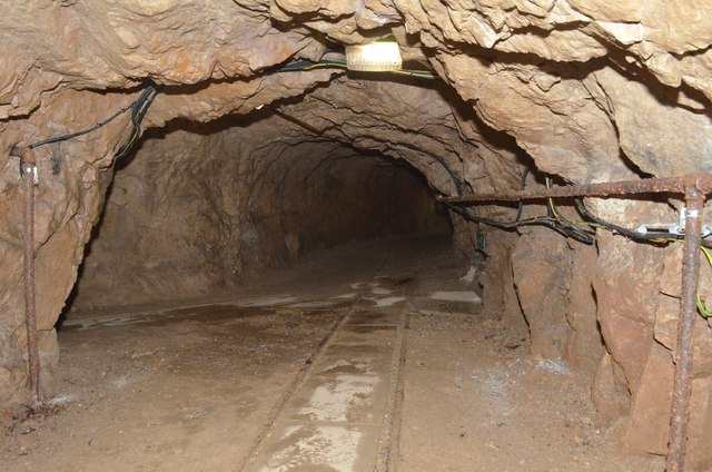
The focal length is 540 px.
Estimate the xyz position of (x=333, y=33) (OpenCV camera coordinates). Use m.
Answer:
(-0.22, -1.90, 5.12)

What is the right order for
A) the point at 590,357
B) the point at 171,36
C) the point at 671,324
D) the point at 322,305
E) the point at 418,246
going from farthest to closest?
the point at 418,246, the point at 322,305, the point at 590,357, the point at 171,36, the point at 671,324

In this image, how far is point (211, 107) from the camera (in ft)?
23.4

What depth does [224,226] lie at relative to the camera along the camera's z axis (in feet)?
44.9

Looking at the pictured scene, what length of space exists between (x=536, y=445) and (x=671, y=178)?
2.65 metres

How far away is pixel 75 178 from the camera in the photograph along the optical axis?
6.62m

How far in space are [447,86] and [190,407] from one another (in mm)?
5095

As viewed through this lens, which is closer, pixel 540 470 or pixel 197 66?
pixel 540 470

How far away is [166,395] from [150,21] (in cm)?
393

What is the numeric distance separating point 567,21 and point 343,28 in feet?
7.86

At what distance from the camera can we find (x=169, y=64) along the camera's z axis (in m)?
5.36

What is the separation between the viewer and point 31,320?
5992 mm

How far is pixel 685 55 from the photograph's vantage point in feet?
9.53

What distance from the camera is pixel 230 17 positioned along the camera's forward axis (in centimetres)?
494

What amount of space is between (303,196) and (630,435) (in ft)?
48.6

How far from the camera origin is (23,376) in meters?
5.99

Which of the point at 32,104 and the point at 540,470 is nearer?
the point at 540,470

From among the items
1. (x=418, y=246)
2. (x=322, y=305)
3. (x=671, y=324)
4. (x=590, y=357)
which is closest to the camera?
(x=671, y=324)

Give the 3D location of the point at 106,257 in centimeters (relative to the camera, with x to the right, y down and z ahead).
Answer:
(-536, 47, 1166)

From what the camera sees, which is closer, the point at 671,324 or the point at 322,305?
the point at 671,324

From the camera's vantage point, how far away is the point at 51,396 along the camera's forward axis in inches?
245

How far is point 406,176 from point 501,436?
22.7 m

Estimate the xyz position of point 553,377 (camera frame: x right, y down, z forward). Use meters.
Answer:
(2.28, 1.64, 6.29)
